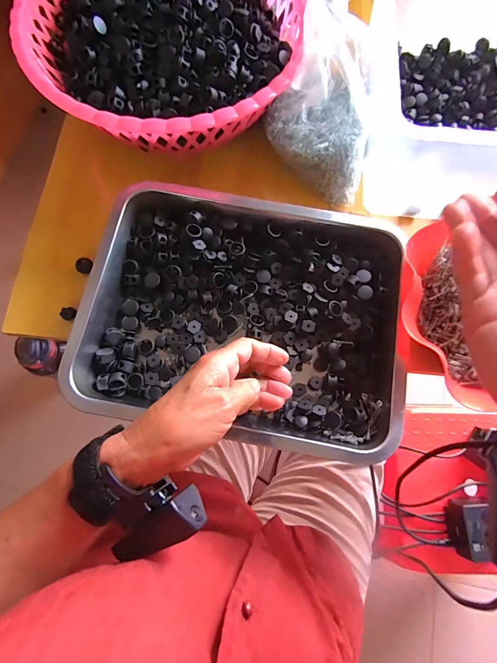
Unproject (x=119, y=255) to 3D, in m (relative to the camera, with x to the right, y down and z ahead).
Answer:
(-0.134, -0.078, 0.363)

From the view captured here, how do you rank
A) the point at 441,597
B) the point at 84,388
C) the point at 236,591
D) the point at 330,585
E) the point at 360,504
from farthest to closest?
the point at 441,597 > the point at 360,504 > the point at 330,585 > the point at 84,388 > the point at 236,591

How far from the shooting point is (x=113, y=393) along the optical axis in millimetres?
337

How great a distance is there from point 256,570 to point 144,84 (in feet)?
1.59

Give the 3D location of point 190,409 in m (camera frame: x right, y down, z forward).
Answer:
(-0.039, 0.053, 0.238)

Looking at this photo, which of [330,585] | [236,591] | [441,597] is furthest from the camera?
[441,597]

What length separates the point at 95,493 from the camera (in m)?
0.23

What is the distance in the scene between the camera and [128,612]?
7.70 inches

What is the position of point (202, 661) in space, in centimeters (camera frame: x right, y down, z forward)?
(-3.0, 21.1, 22.5)

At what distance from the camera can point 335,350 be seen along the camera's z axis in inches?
14.08

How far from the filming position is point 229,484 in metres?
0.48

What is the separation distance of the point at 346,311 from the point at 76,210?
33.7 centimetres

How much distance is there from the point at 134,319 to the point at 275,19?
1.275 ft

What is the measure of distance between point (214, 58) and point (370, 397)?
374 millimetres

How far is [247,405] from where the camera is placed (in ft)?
0.88

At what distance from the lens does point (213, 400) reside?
9.56 inches

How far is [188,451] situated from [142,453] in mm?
29

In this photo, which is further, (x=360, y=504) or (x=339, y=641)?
(x=360, y=504)

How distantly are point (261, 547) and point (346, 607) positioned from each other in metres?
0.18

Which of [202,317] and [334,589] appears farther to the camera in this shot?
[334,589]

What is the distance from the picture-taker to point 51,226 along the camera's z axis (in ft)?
1.31

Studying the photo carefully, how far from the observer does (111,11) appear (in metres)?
0.38
